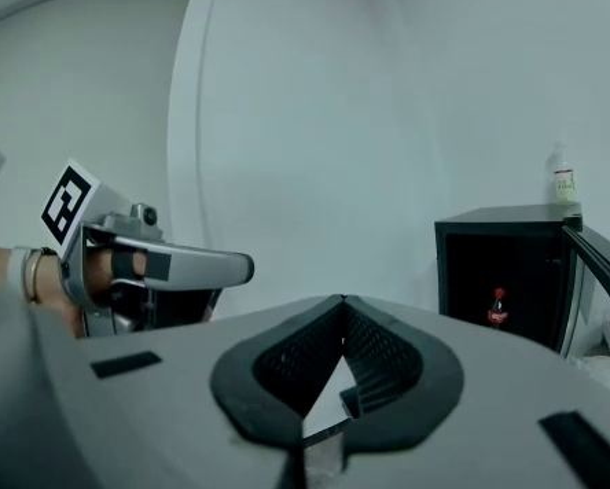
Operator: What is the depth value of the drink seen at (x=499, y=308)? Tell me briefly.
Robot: 463 mm.
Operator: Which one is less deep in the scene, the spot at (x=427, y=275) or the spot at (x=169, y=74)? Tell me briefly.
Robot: The closer one is the spot at (x=169, y=74).
